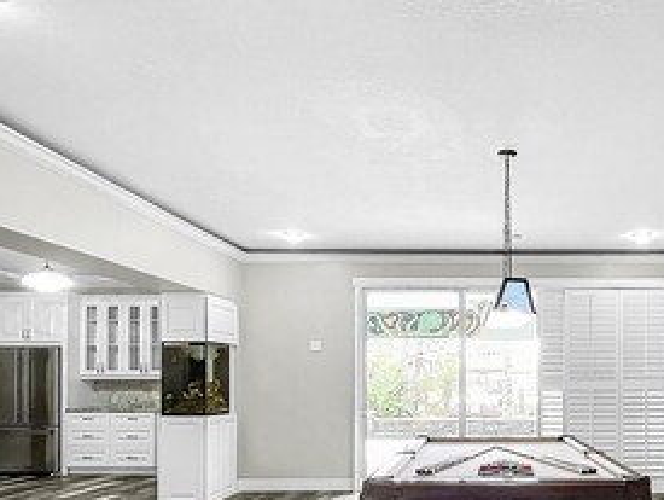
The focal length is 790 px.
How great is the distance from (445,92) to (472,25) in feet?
2.40

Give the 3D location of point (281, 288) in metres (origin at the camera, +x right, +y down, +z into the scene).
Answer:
(-0.50, 0.45, 8.87)

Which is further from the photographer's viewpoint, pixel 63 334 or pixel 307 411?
pixel 63 334

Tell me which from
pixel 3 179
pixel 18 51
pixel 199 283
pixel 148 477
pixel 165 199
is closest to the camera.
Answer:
pixel 18 51

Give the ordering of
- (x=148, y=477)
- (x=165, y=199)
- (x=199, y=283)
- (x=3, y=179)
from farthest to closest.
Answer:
(x=148, y=477), (x=199, y=283), (x=165, y=199), (x=3, y=179)

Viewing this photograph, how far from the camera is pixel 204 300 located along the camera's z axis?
26.1 ft

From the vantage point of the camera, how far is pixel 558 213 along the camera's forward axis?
6373 millimetres

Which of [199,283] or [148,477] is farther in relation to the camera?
[148,477]

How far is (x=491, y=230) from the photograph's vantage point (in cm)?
717

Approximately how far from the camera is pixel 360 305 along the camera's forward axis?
8.56m

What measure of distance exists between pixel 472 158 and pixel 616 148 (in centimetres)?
89

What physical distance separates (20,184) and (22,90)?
3.01 feet

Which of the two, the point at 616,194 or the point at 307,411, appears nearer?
the point at 616,194

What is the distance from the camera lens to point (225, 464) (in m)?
8.33

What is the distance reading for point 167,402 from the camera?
8.08 m

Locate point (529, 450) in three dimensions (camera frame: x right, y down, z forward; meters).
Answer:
(1.27, 1.29, 4.86)

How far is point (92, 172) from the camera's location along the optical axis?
5.87 m

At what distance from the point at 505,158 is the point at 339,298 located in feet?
13.2

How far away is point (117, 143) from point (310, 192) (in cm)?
142

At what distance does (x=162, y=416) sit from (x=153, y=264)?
6.15 feet

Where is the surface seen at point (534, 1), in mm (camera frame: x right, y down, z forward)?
(759, -908, 2987)

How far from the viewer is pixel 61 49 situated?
12.6 ft

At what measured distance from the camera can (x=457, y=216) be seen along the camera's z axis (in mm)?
6608
